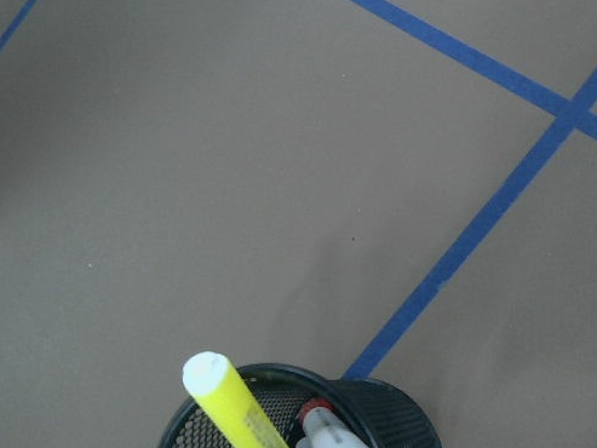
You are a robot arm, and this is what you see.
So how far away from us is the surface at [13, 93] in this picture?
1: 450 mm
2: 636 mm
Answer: 1: 450 mm
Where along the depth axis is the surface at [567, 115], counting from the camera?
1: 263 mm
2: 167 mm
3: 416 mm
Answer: 1: 263 mm
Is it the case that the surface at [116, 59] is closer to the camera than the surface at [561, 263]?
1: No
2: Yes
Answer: 1: No
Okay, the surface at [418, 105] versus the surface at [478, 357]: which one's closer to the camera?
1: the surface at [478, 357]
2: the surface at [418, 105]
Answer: 1: the surface at [478, 357]
